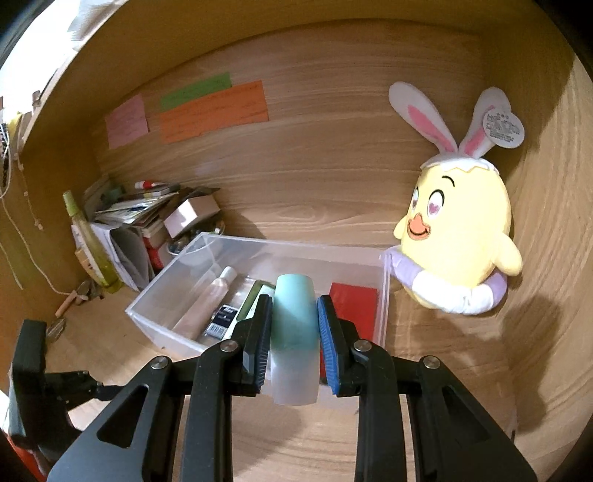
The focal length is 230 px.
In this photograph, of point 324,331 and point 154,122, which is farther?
point 154,122

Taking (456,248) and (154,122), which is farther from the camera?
(154,122)

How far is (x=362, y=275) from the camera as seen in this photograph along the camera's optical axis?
26.5cm

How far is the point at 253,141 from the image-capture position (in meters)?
0.313

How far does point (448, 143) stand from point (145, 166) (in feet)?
1.692

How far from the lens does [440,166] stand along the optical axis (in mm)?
189

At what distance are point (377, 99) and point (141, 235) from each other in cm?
41.7

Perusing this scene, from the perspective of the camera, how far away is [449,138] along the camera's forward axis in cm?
19.8

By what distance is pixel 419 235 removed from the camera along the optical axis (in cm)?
21.1

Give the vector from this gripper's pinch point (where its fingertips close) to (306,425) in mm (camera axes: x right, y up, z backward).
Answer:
(13, -127, -32)

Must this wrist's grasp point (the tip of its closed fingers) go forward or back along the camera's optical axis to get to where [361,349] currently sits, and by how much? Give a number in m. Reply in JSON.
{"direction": "back", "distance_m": 0.054}

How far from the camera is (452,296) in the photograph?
0.164 meters

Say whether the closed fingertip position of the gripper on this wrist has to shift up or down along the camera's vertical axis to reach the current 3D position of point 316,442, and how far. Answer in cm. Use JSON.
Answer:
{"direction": "down", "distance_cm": 13.6}

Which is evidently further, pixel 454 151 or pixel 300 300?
pixel 454 151

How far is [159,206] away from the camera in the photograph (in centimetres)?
33.3

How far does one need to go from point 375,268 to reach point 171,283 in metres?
0.254

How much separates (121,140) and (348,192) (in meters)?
0.474

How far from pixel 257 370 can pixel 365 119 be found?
30.3cm

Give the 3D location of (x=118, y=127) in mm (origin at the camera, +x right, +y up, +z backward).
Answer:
(-371, 254, -334)

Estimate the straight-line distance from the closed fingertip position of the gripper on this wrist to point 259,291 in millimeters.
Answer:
116

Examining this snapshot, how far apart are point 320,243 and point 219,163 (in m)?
0.214

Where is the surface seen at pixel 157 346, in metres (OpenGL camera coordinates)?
(-0.180, -0.135, -0.248)

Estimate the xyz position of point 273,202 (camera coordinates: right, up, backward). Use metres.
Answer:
(-0.029, 0.071, -0.365)

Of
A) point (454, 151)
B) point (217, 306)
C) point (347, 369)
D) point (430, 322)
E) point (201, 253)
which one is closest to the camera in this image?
point (347, 369)

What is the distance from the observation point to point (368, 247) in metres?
0.366

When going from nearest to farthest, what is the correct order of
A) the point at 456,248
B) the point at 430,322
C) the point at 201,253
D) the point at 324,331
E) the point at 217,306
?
the point at 324,331
the point at 456,248
the point at 430,322
the point at 217,306
the point at 201,253

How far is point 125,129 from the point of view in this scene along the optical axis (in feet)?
1.099
